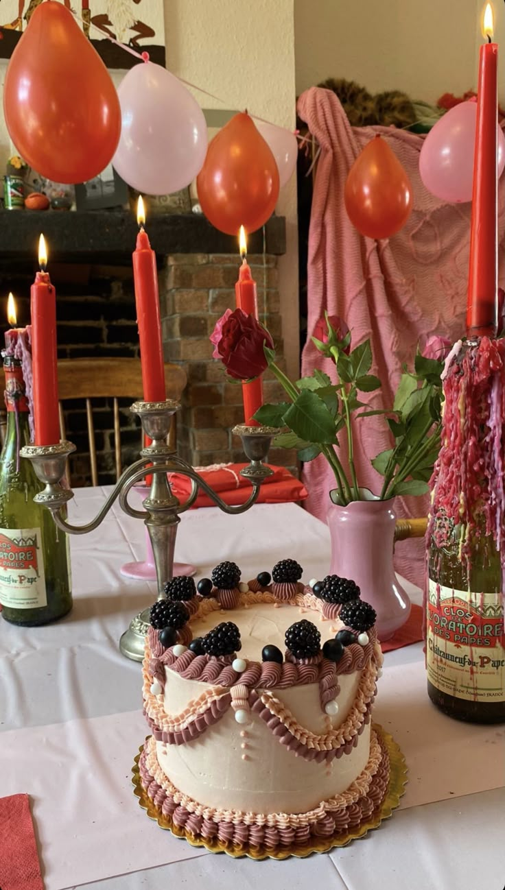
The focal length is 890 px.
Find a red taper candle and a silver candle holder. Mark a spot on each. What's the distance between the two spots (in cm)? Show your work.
Red taper candle: at (44, 354), depth: about 80.6 cm
Silver candle holder: at (158, 495), depth: about 86.5 cm
Difference in the image plane: about 16.2 cm
Depth difference = 86.5 - 80.6 = 5.9 cm
Straight-line distance = sqrt(difference in the image plane^2 + depth difference^2) = sqrt(16.2^2 + 5.9^2) = 17.2 cm
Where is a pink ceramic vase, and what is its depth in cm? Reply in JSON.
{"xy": [369, 558], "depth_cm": 89.5}
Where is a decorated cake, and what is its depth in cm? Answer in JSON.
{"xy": [262, 711], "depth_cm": 62.8}
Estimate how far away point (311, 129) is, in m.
2.531
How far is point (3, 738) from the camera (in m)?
0.772
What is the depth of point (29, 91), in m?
1.468
